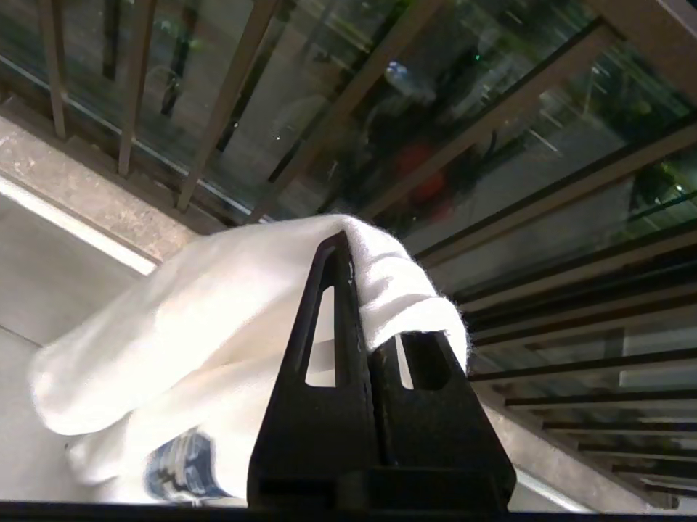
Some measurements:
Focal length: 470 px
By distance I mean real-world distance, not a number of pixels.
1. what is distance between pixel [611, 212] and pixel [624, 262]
10.1 centimeters
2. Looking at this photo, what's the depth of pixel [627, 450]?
117.6 centimeters
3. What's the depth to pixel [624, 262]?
66.7 centimeters
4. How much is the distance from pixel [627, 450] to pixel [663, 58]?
109.8 centimeters
